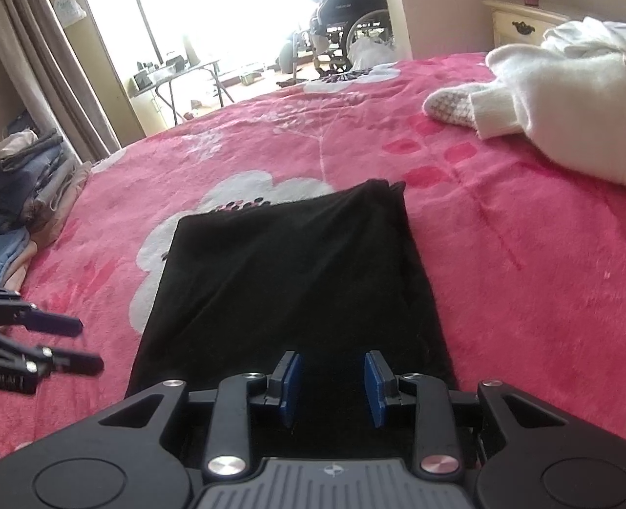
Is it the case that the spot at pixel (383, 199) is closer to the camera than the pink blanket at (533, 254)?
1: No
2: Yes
1
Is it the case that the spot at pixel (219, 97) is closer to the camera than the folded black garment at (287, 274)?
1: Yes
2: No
2
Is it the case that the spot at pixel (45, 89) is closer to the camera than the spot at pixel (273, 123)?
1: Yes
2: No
2
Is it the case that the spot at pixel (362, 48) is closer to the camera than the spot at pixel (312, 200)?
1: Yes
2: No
2
